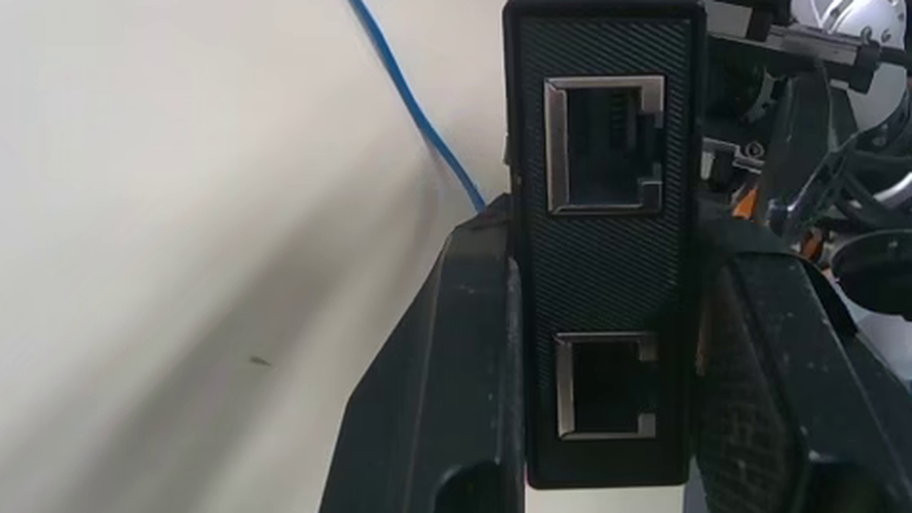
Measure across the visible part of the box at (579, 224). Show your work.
True span ≈ 2.0 cm
Opposite edges: (512, 224), (692, 224)
Span in the image = 692 − 512 = 180 px
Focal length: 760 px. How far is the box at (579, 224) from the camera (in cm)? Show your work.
Distance = focal length × true span / span in the image = 760 × 2.0 / 180 = 8.4 cm
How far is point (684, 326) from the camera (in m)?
0.085
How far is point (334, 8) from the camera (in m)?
0.403
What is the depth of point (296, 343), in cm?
23.6
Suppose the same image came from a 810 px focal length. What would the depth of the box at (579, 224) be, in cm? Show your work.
Distance = focal length × true span / span in the image = 810 × 2.0 / 180 = 9.0 cm
